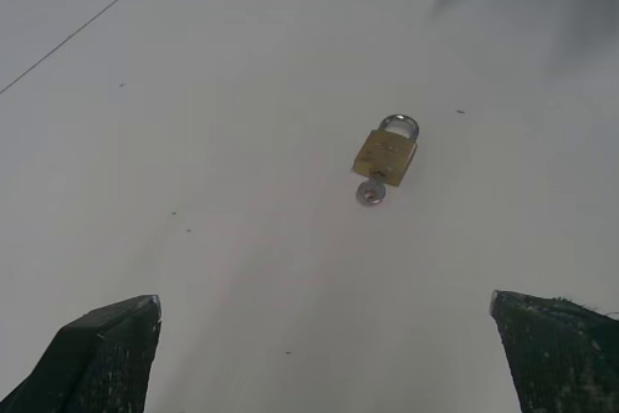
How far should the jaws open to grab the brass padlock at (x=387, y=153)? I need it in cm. 2.3
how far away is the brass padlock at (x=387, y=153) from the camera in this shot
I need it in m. 0.232
